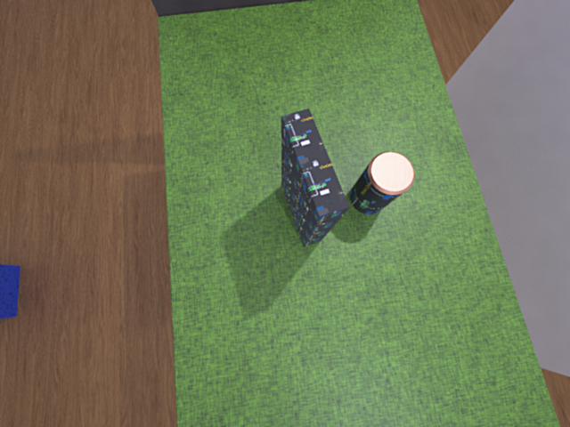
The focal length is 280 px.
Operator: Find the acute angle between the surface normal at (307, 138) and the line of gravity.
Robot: Roughly 0 degrees.
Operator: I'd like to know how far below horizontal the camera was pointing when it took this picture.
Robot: Roughly 76 degrees.
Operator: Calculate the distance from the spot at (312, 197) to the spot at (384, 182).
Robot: Roughly 157 millimetres.
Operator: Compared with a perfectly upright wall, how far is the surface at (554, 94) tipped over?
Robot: Roughly 0 degrees.
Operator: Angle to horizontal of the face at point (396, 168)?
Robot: Roughly 0 degrees.
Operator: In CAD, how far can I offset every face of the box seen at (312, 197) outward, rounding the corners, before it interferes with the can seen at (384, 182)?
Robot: Roughly 75 millimetres.
